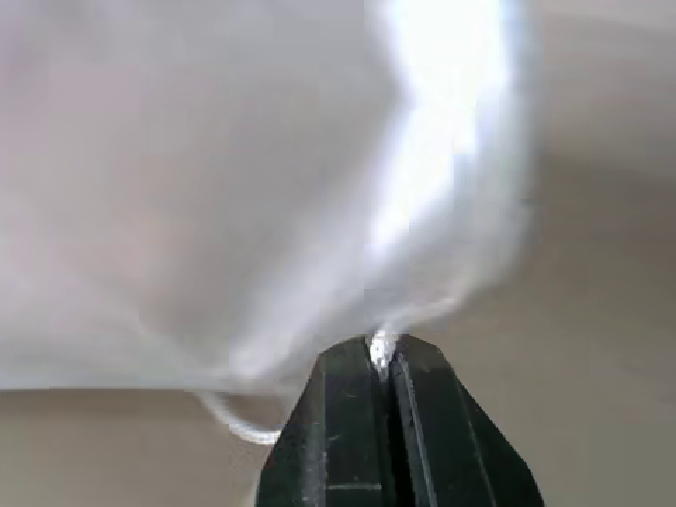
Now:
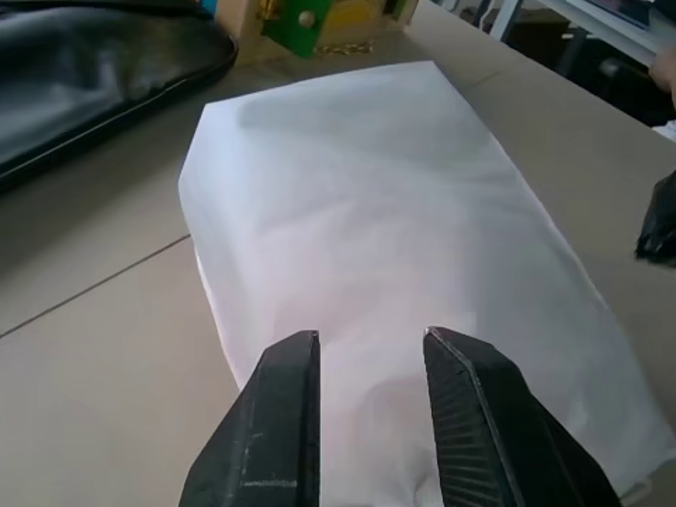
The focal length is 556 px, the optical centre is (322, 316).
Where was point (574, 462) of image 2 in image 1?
on the gripper
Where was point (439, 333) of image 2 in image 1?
on the gripper
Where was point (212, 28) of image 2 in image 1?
out of view
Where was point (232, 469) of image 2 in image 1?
on the gripper
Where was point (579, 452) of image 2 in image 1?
on the gripper
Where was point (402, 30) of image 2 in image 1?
out of view
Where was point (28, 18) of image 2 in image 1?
out of view
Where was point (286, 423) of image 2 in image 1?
on the gripper
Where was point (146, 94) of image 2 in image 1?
out of view
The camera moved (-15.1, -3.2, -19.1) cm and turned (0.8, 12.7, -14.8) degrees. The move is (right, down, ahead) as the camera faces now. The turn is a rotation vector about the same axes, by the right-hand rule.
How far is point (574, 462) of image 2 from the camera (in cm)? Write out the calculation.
Same point in image 1: it moves with the camera, so can't triangulate
Estimated depth ≈ 6.5 cm
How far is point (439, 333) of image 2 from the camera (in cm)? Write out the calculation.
Same point in image 1: it moves with the camera, so can't triangulate
Estimated depth ≈ 10.0 cm
